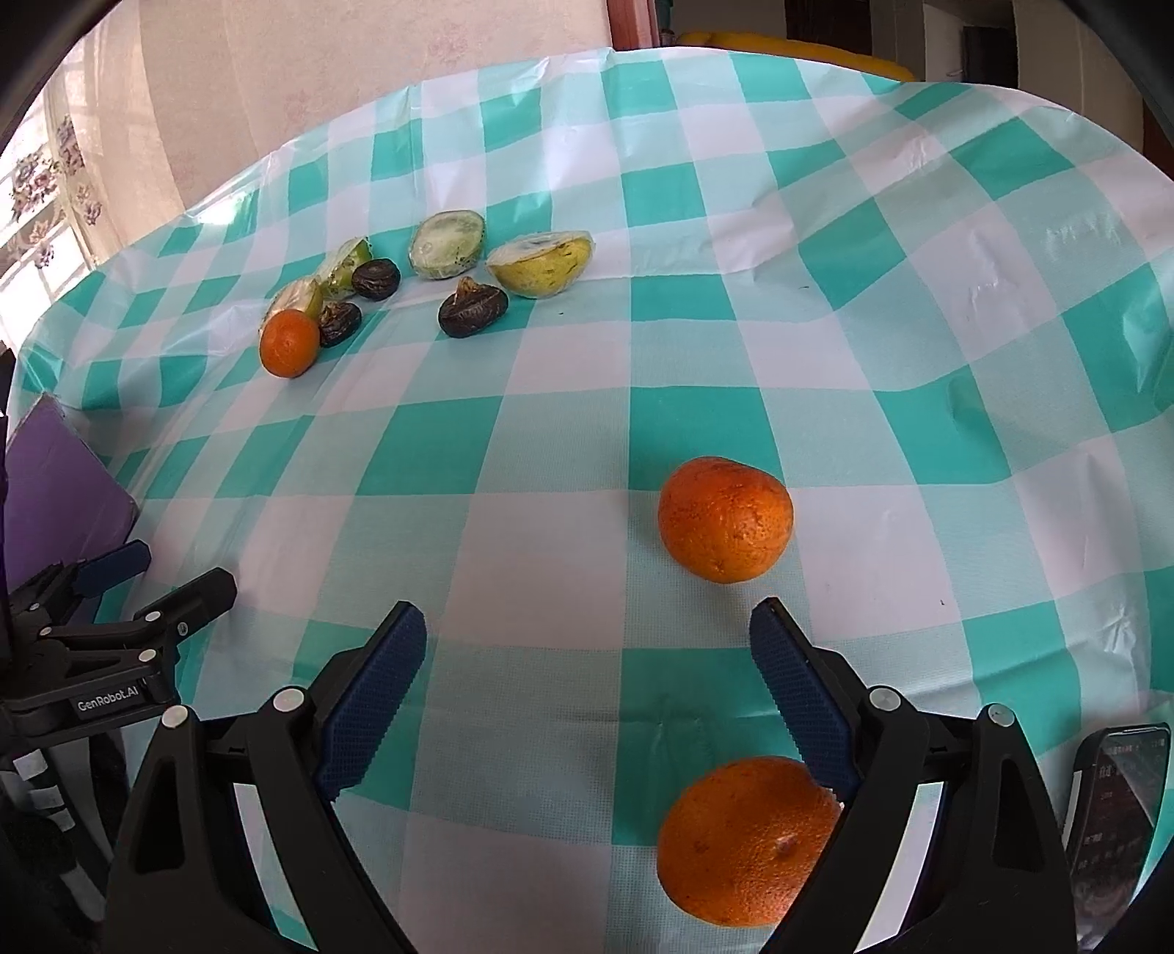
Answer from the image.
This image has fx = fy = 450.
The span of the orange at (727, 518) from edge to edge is 1.5 in.
